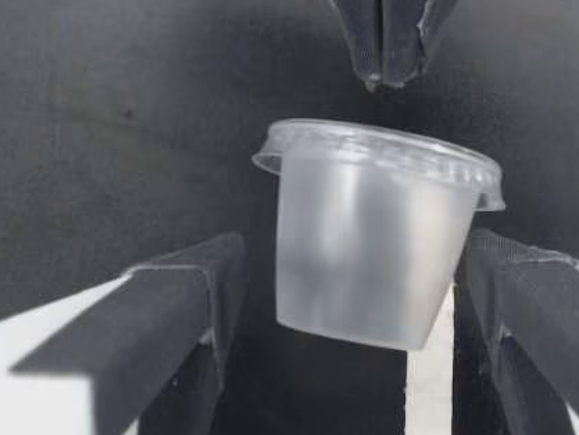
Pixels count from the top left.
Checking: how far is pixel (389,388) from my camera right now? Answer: ~17.0 cm
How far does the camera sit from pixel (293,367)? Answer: ~17.3 cm
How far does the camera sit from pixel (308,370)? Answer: ~17.3 cm
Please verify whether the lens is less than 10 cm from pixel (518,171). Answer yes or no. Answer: No
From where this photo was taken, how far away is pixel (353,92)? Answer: ~19.7 cm
